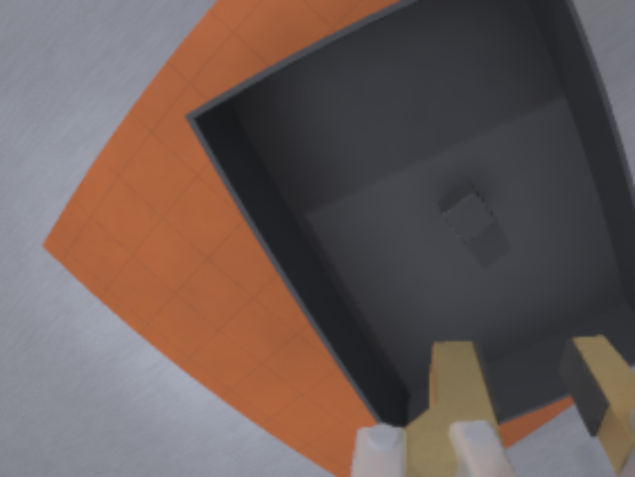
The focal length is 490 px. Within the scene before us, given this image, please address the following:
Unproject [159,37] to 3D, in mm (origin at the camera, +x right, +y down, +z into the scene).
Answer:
(-83, -102, 231)

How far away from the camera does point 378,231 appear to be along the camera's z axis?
256 mm

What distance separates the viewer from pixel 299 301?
220 millimetres

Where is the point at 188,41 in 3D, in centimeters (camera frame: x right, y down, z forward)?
(-6.6, -9.7, 22.9)

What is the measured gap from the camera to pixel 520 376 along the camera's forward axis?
259mm

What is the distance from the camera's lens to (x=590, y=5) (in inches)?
7.79

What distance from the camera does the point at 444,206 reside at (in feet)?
0.766

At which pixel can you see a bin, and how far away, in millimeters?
[423,132], 231 millimeters

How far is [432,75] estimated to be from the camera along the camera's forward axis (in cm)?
22.0

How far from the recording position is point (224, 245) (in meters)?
0.273

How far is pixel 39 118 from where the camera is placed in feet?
0.844
